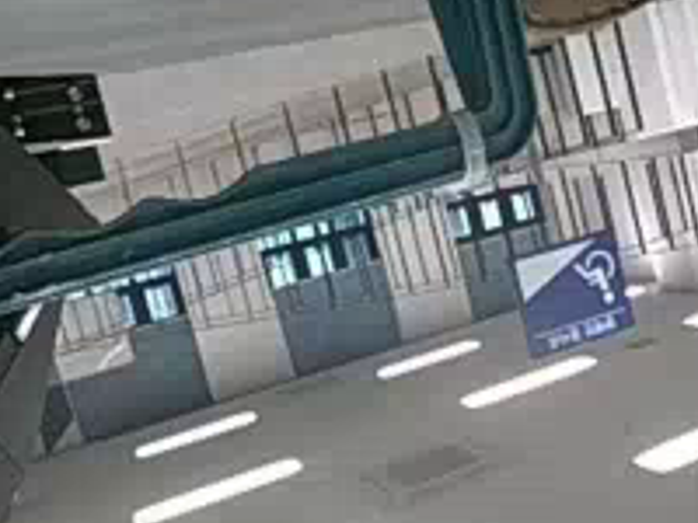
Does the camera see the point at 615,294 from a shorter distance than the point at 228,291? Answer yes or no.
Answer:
yes
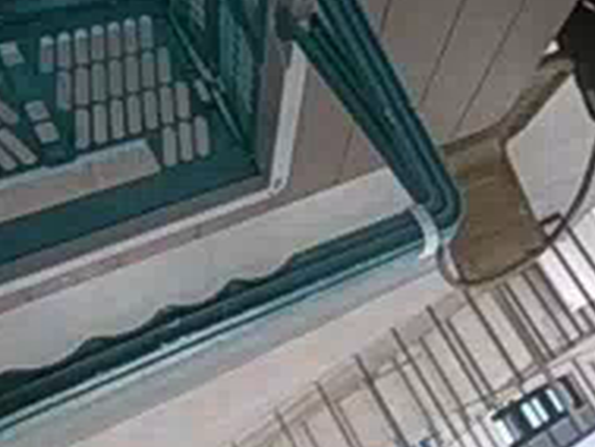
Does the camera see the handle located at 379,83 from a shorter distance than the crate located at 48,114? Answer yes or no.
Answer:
yes
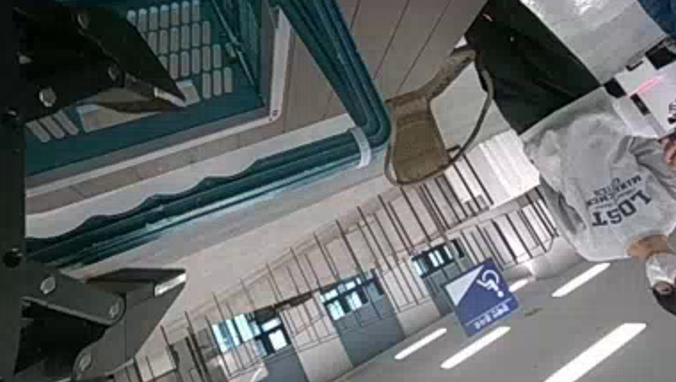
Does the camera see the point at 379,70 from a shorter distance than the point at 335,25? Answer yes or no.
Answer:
no
